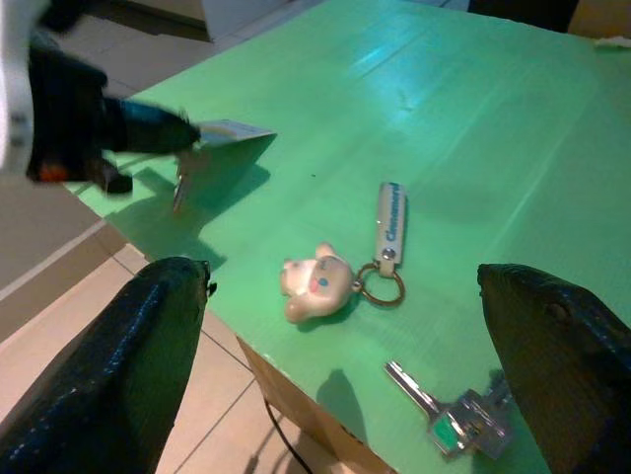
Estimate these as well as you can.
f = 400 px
**Can you estimate how far the surface at (456, 198) is from the plush keychain at pixel (315, 284), in millimetres? Roughly is fine. Spell it out.**
One hundred nineteen millimetres

**What's the distance from my viewpoint to the plush keychain at pixel (315, 284), in millimetres? Roughly is fine. Spell it out.**
Two hundred four millimetres

**Distance of the surface at (561, 152) from the lens, in millimetres? Roughly is fine. Spell it out.**
Two hundred eighty-five millimetres

**Between the surface at (27, 39) and the surface at (347, 152), which is further from where the shot was taken?**
The surface at (347, 152)

**Give the depth of the surface at (442, 392) relative to the camera. In millimetres, please. Roughly is fine. Spell it out.**
One hundred eighty-two millimetres

